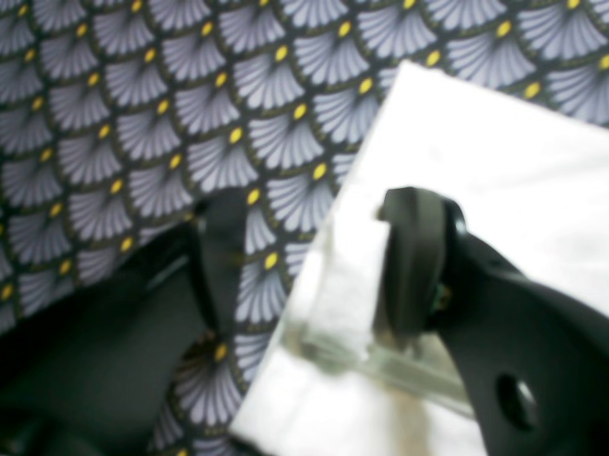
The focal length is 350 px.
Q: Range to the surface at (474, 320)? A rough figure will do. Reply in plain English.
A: The camera is 8 cm from the surface at (474, 320).
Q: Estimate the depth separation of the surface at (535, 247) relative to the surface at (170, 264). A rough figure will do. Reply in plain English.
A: Estimated 4 cm.
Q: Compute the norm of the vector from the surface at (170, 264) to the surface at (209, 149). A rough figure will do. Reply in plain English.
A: I get 8 cm.
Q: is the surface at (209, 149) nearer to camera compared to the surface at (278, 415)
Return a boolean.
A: false
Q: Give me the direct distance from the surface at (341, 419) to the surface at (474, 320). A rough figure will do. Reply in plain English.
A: roughly 7 cm
